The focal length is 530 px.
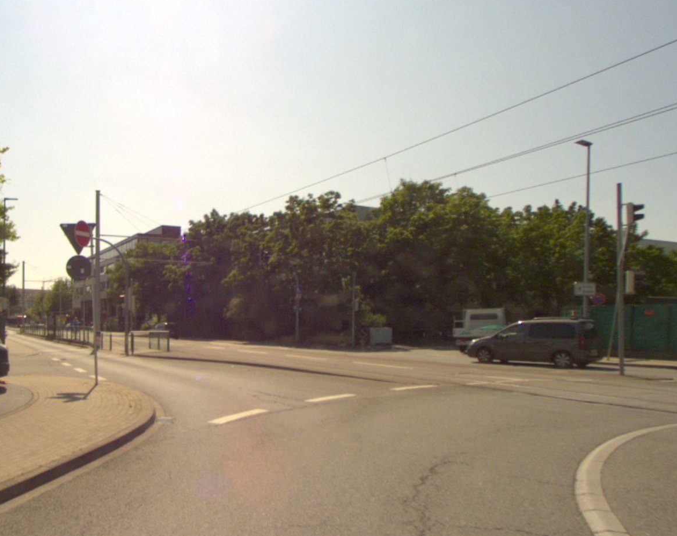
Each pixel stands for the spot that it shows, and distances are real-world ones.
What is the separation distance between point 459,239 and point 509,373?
23.3 m

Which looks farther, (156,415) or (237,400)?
(237,400)

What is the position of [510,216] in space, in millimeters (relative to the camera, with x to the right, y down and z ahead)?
(11745, -3511, 44463)

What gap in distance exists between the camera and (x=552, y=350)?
21.5 m

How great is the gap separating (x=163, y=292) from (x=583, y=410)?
55.4 m

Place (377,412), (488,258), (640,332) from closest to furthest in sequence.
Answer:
(377,412), (640,332), (488,258)

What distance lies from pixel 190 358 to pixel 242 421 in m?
14.0

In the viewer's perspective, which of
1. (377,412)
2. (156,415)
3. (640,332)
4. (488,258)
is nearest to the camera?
(156,415)

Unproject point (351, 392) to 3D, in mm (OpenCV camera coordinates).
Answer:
(220, 3038, 13205)

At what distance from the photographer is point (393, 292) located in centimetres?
4619

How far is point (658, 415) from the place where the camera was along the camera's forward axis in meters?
11.5

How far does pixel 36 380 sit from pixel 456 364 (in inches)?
669

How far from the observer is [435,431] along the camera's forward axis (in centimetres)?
871

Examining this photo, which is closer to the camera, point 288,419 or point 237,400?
point 288,419

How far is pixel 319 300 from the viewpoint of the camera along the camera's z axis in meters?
39.8

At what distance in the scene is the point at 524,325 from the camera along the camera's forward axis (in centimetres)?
4585

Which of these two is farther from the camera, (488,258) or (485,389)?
(488,258)

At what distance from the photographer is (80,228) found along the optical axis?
10.9m

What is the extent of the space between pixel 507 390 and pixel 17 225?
29975 mm

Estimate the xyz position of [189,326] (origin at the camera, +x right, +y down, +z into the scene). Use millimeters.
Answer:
(-15870, 6118, 53996)

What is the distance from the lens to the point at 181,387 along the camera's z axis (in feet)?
42.6

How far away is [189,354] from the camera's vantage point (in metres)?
24.6

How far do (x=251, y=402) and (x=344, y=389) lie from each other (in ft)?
11.4
